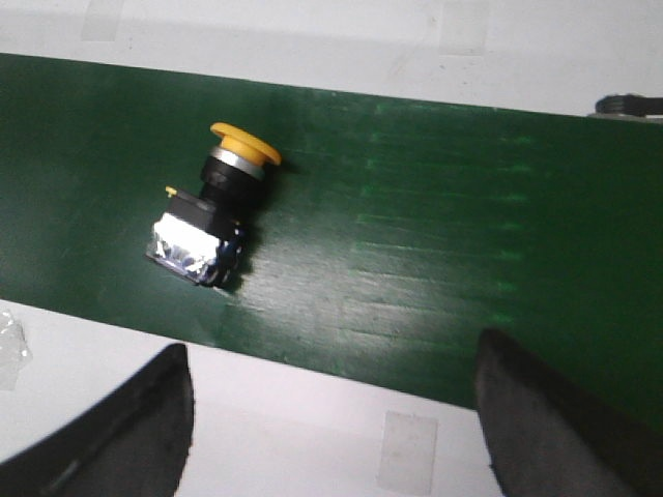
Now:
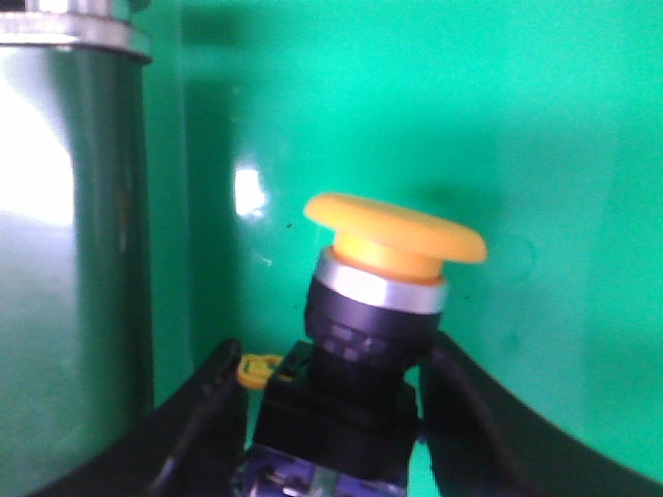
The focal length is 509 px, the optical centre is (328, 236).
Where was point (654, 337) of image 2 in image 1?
out of view
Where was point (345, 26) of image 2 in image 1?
out of view
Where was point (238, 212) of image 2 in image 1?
out of view
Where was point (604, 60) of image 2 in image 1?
out of view
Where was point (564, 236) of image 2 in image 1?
out of view
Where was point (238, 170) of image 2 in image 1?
out of view
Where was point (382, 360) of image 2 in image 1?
on the gripper
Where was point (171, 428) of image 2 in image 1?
on the gripper
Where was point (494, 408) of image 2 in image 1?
on the gripper
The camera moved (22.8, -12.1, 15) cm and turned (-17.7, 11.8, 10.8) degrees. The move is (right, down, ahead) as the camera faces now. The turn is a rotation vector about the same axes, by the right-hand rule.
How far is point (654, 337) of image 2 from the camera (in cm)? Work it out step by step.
Same point in image 1: out of view, so can't triangulate
Estimated depth ≈ 18.1 cm
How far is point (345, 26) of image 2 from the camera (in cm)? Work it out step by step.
Same point in image 1: out of view, so can't triangulate
Estimated depth ≈ 16.6 cm
